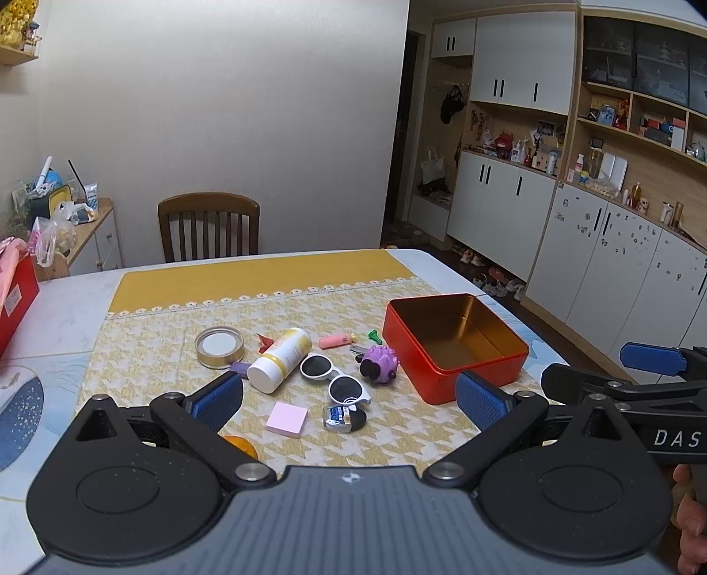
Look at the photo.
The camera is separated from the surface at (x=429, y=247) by 122.3 in.
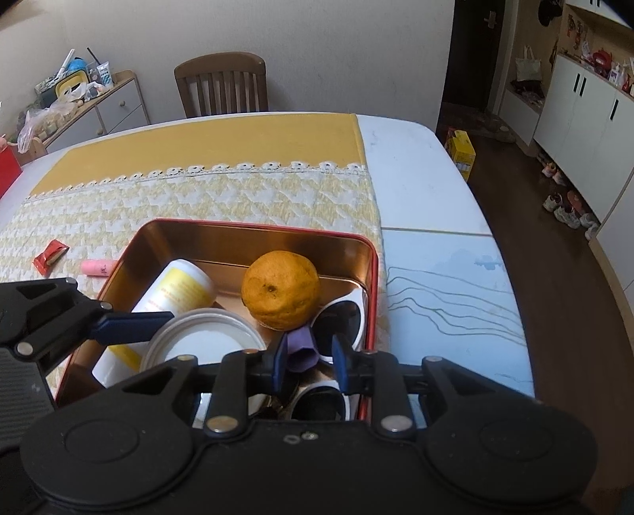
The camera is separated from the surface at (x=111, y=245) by 11.2 in.
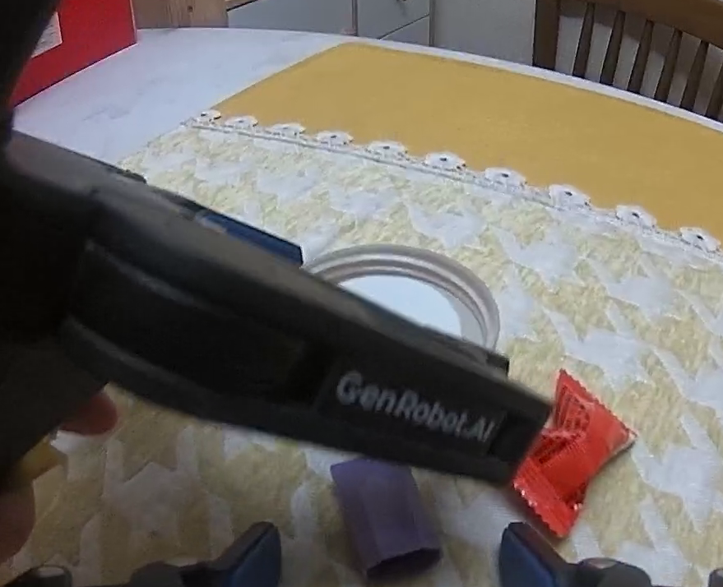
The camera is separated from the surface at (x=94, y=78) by 20.6 in.
